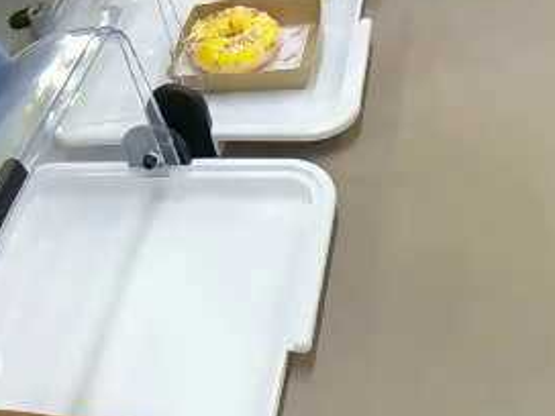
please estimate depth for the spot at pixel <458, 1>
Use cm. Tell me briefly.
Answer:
The depth of the spot at pixel <458, 1> is 84.5 cm.
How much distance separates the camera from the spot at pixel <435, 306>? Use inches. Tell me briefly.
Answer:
The spot at pixel <435, 306> is at a depth of 21.1 in.
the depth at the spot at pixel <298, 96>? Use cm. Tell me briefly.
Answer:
The estimated depth of the spot at pixel <298, 96> from the camera is 71.5 cm.
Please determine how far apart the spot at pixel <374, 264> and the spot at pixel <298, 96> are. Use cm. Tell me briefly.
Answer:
Straight-line distance, the spot at pixel <374, 264> to the spot at pixel <298, 96>: 21.9 cm.
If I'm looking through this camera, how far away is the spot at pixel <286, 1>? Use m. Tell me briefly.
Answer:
The distance from the camera to the spot at pixel <286, 1> is 0.811 m.
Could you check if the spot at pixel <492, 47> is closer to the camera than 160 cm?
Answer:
Yes.
